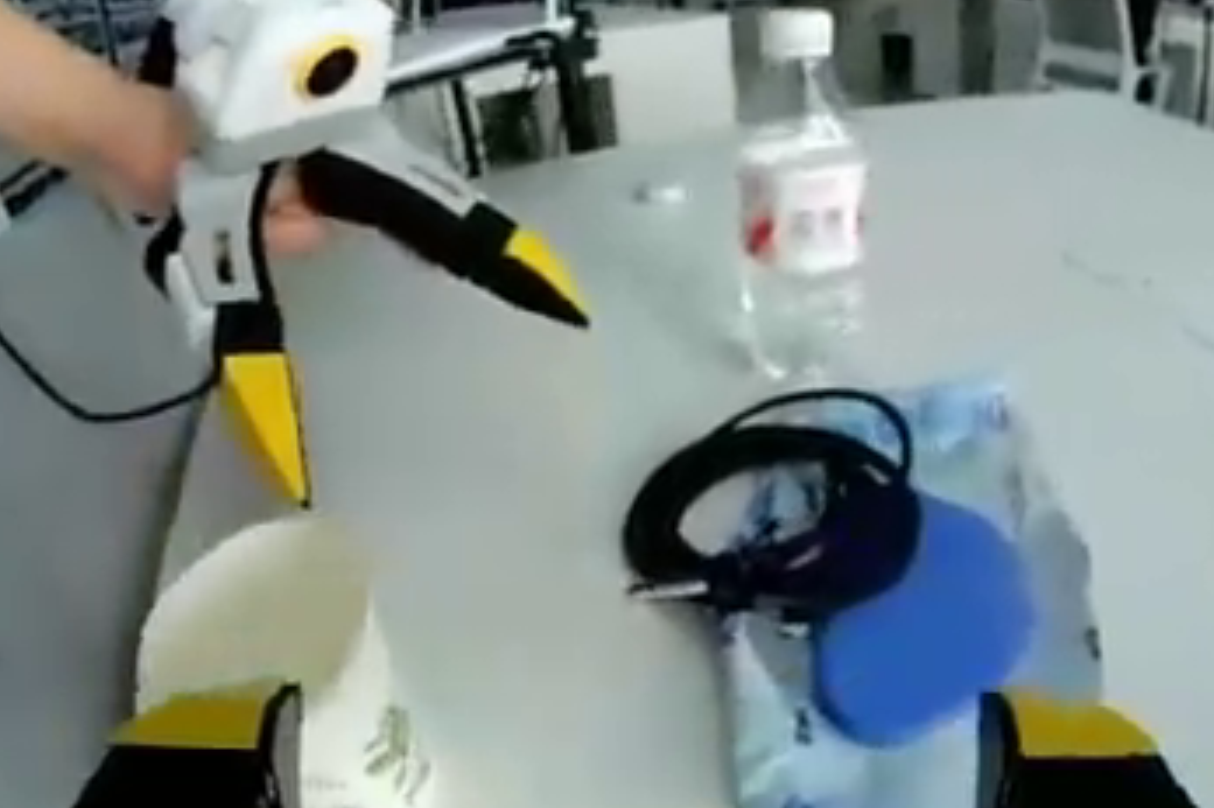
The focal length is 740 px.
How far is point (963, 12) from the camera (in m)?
3.395
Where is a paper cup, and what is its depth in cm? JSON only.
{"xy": [278, 603], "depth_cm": 17.0}
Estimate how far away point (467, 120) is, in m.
1.728
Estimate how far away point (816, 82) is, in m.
0.298
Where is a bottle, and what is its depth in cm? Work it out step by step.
Location: (799, 162)
Endpoints: (739, 195), (862, 195)
Size in pixels = 862 - 739 = 123 px
Actual size ≈ 5.5 cm
Distance from the camera = focal length · actual size / size in pixels = 740 · 5.5 / 123 = 33.1 cm
